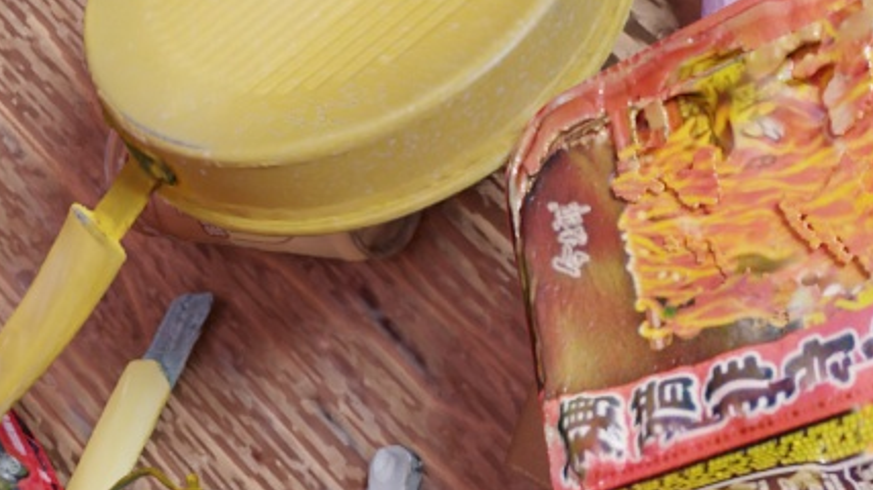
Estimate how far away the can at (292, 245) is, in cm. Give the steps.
Edge pixels: (103, 168), (404, 248)
Actual size ≈ 11.9 cm
Size in pixels = √((404 − 103)² + (248 − 168)²) = 311 px
Focal length ≈ 1880 px
Distance = focal length × actual size ÷ size in pixels = 1880 × 11.9 ÷ 311 = 71.9 cm
